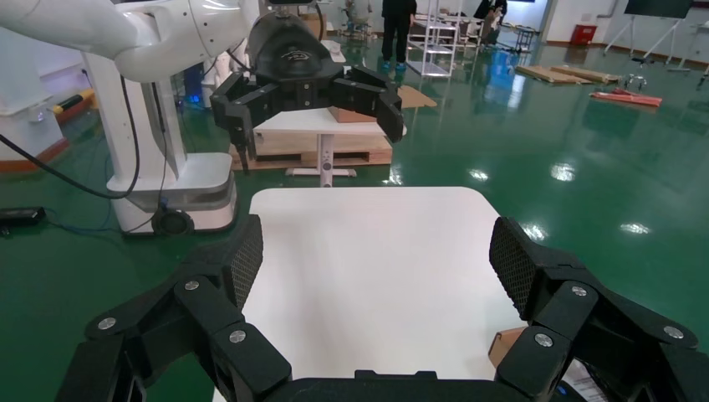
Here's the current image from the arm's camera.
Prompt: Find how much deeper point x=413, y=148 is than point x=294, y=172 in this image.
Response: 0.49 m.

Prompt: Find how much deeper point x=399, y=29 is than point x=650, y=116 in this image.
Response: 0.87 m.

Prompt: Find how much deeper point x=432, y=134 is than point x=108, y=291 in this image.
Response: 1.60 m.

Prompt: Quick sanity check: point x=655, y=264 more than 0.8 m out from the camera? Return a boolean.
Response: True

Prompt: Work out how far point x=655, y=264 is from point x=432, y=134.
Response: 1.82 m.

